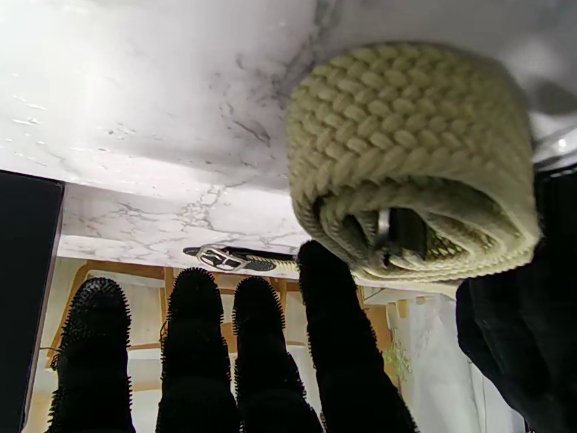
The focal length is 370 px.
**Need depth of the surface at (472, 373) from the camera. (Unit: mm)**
1236 millimetres

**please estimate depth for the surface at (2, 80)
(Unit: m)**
0.102 metres

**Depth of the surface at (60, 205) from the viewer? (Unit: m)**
0.182 metres

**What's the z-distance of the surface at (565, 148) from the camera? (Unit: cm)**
13.3 centimetres

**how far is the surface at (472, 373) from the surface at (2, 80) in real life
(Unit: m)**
1.442 metres

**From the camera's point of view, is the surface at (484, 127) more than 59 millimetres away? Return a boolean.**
true

